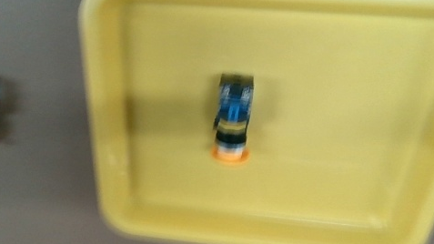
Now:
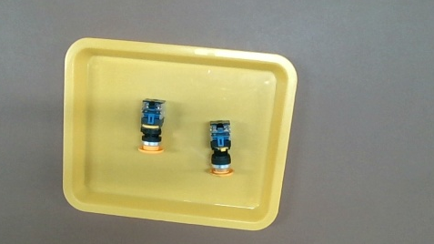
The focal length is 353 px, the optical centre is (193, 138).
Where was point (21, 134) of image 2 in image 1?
[31, 130]
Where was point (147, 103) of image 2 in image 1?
[227, 88]
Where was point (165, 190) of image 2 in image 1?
[248, 204]
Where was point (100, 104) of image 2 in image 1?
[145, 84]
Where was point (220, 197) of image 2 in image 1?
[331, 213]
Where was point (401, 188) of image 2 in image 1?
out of view
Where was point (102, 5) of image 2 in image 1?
out of view
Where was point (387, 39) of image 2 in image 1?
out of view
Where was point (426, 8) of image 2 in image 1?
out of view
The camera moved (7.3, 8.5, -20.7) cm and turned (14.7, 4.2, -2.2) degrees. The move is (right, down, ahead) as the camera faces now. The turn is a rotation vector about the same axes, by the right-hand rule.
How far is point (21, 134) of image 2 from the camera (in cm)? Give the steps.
In image 1: (31, 130)
Lens distortion: small
Corrected for the turn = (31, 130) rotated by (-14.7, -4.2, 2.2) degrees = (-8, 216)
Disparity in y = 216 - 134 = 82 px
Pixels from centre = 216 - 138 = 78 px
Depth = (focal length · move down - pixels from centre · move ahead) / disparity = (353 · 8.5 - 78 · (-20.7)) / 82 = (3000.5 - (-1614.6)) / 82 = 4615.1 / 82 = 56.3 cm
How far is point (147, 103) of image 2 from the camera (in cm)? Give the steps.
In image 1: (227, 88)
Lens distortion: small
Corrected for the turn = (227, 88) rotated by (-14.7, -4.2, 2.2) degrees = (201, 180)
Disparity in y = 180 - 103 = 77 px
Pixels from centre = 180 - 138 = 42 px
Depth = (focal length · move down - pixels from centre · move ahead) / disparity = (353 · 8.5 - 42 · (-20.7)) / 77 = (3000.5 - (-869.4)) / 77 = 3869.9 / 77 = 50.3 cm
